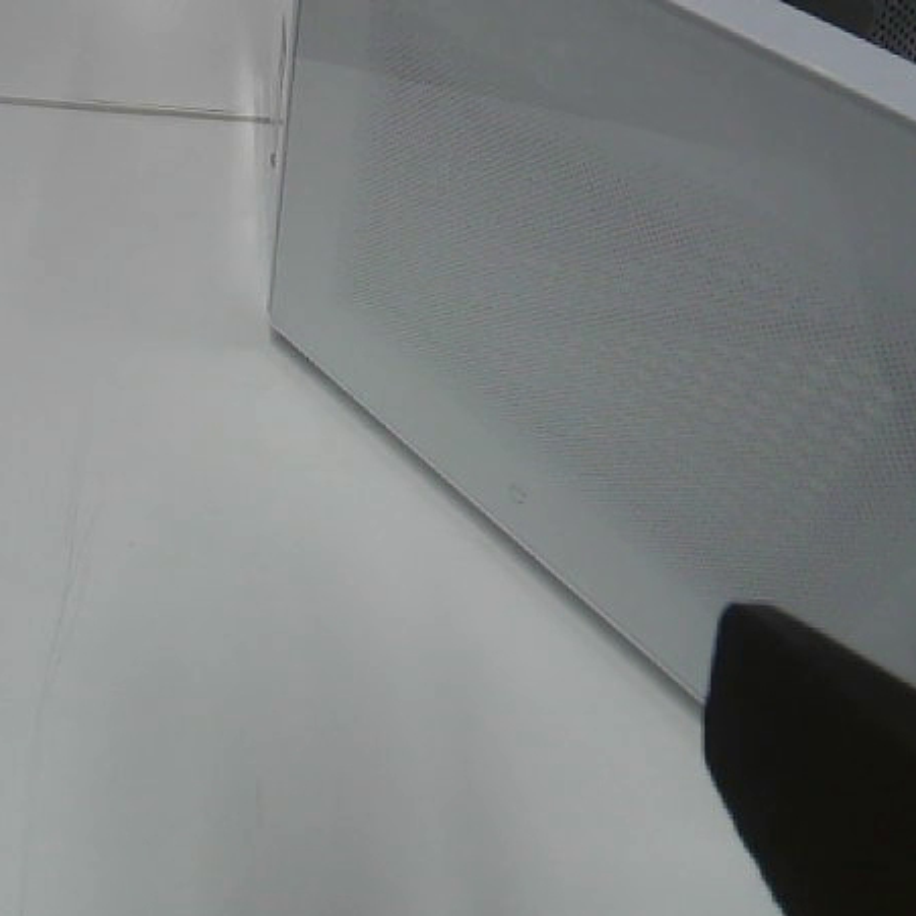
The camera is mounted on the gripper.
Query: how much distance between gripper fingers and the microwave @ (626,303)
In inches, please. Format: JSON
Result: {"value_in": 10.5}
